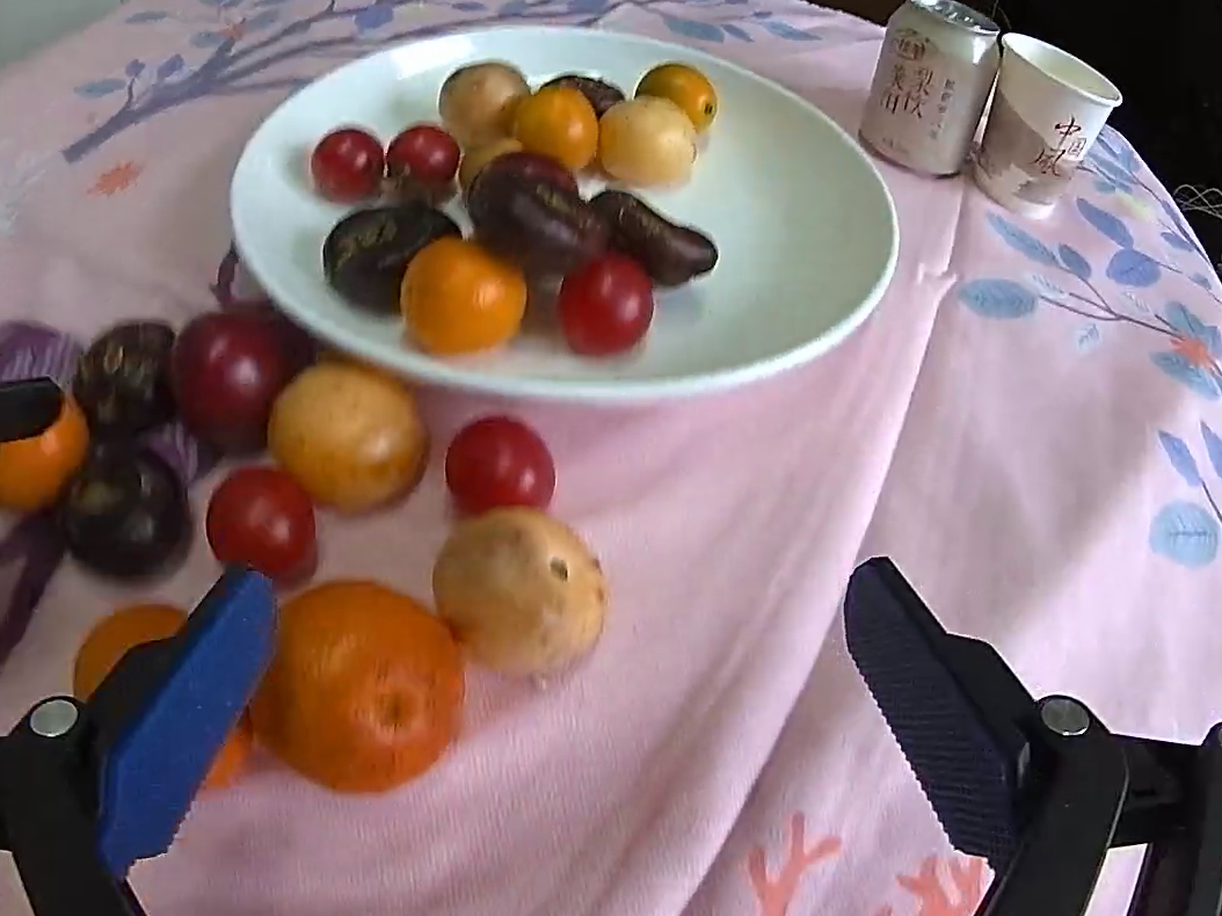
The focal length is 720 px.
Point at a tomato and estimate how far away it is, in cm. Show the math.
Location: (497, 464)
Edges: (446, 468), (552, 459)
Apparent span = √((552 - 446)² + (468 - 459)²) = 106 px
Physical span ≈ 2.8 cm
Depth = focal length · physical span / apparent span = 720 · 2.8 / 106 = 19.0 cm
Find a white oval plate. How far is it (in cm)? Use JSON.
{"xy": [793, 206], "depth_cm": 28.7}
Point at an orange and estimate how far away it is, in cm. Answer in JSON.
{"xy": [356, 704], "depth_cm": 12.5}
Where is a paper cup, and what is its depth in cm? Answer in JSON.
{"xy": [1052, 102], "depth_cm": 27.2}
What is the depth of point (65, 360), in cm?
22.2
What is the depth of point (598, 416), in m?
0.219
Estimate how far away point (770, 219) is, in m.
0.286
